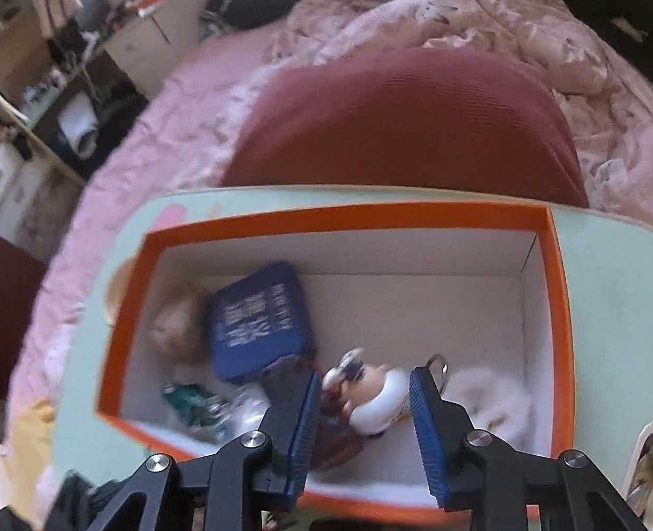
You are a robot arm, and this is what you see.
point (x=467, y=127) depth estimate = 19.4 cm
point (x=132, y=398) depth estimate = 17.3 cm
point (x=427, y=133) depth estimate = 20.5 cm
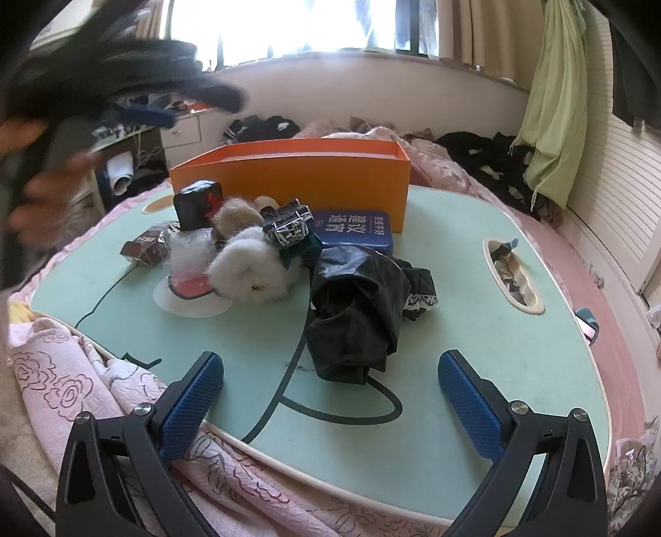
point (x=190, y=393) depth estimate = 7.5 cm
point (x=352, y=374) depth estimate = 9.9 cm
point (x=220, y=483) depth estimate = 6.4 cm
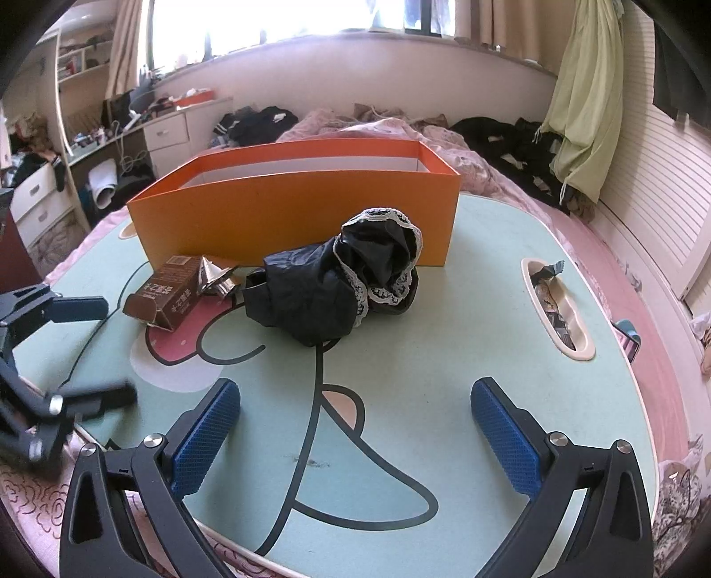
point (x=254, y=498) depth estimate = 8.1 cm
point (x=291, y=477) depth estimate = 8.9 cm
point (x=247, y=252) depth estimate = 18.0 cm
